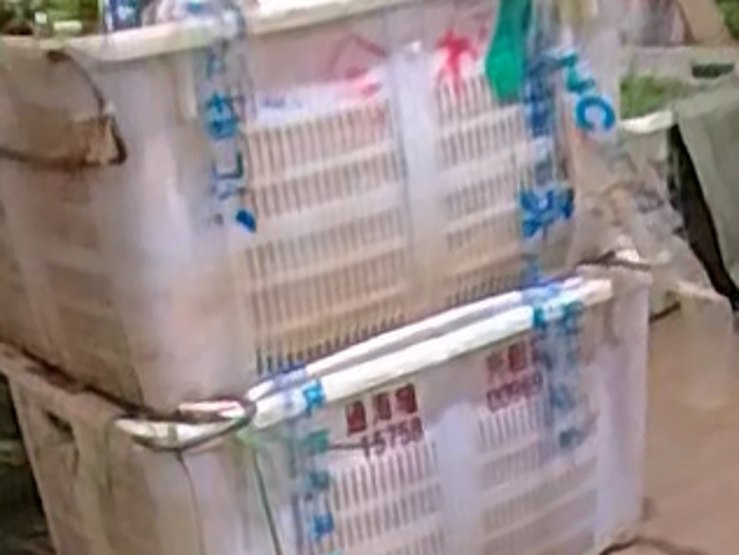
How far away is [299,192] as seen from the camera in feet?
4.18

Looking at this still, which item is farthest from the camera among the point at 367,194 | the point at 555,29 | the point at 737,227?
the point at 737,227

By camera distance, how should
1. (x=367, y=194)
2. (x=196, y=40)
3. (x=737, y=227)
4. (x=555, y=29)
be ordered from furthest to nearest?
1. (x=737, y=227)
2. (x=555, y=29)
3. (x=367, y=194)
4. (x=196, y=40)

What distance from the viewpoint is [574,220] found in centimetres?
152.3

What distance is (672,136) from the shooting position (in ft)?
7.59

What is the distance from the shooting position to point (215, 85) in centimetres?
120.5

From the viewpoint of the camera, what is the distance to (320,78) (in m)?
1.25

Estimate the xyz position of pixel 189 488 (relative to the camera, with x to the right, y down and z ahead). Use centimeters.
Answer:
(-17.0, 19.9, 132.5)

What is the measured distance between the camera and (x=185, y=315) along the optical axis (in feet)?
4.06

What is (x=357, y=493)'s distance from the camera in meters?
1.40

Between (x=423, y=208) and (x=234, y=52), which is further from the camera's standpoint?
(x=423, y=208)

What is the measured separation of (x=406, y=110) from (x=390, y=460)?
0.35 m

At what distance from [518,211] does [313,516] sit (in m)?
0.37

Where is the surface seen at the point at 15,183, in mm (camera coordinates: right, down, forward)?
(-326, -87, 1294)

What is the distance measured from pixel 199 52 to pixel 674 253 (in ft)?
2.01

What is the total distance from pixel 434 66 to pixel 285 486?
0.42 metres

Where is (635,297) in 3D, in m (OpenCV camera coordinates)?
(0.290, 0.022, 1.563)

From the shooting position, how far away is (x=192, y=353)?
127.3 centimetres

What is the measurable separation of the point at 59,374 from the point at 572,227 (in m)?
0.56

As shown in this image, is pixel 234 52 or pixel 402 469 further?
pixel 402 469

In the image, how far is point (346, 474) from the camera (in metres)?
1.38

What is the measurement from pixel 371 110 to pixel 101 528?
21.08 inches

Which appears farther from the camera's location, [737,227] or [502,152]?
[737,227]
